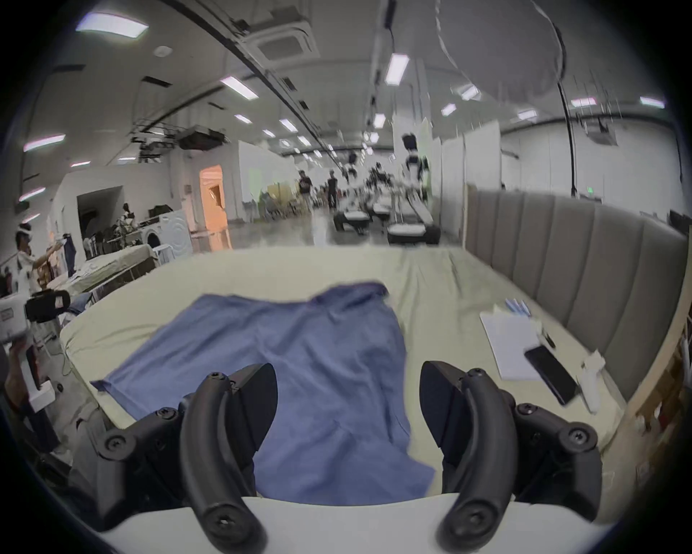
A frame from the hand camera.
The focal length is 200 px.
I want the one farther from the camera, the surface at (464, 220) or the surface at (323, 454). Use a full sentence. When the surface at (464, 220) and the surface at (323, 454) are compared by camera distance, the farther is the surface at (464, 220).
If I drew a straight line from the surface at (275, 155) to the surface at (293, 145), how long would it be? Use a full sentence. Measured point to point, the surface at (275, 155) and the surface at (293, 145) are 87cm apart.
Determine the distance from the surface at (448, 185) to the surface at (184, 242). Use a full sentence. The surface at (448, 185) and the surface at (184, 242) are 467cm apart.
